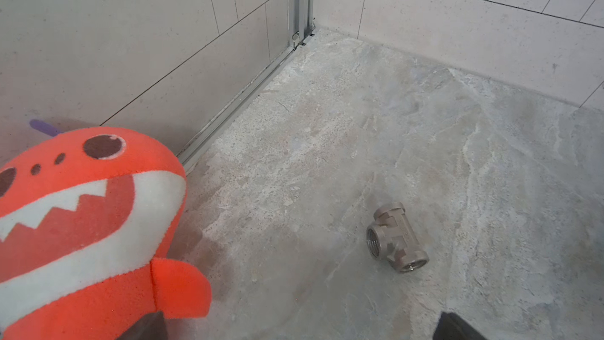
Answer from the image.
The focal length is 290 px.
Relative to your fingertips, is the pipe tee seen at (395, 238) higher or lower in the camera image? higher
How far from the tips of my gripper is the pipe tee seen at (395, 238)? roughly 0.14m
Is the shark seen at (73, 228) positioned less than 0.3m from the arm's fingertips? yes
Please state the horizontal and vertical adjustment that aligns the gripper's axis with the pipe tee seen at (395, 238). 0.07m to the right / 0.06m down
